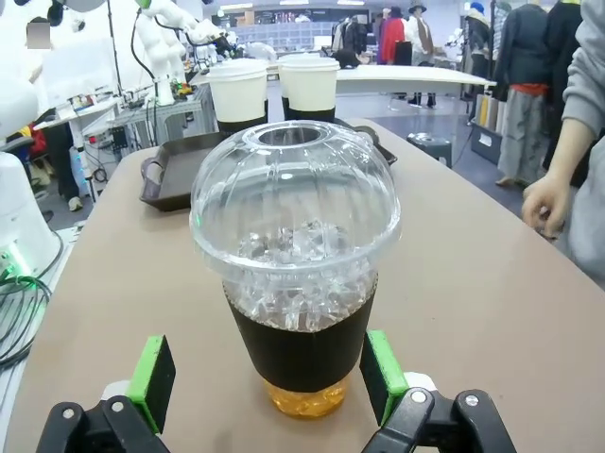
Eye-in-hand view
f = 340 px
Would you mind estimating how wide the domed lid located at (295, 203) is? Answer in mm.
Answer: roughly 81 mm
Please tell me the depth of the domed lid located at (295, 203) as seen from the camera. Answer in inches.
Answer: roughly 4.7 in
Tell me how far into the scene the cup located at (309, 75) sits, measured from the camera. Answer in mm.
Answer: roughly 472 mm
